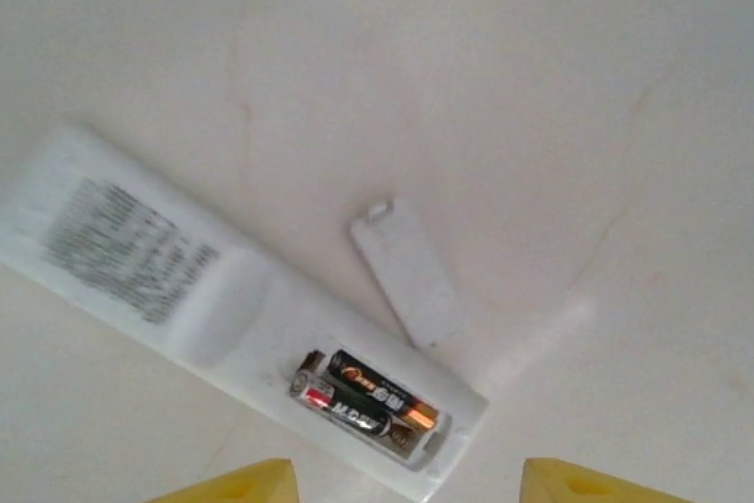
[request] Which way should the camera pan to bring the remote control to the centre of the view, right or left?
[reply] left
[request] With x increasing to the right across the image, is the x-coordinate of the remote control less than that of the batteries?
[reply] yes
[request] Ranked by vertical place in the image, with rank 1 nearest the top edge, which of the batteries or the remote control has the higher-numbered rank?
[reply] the batteries
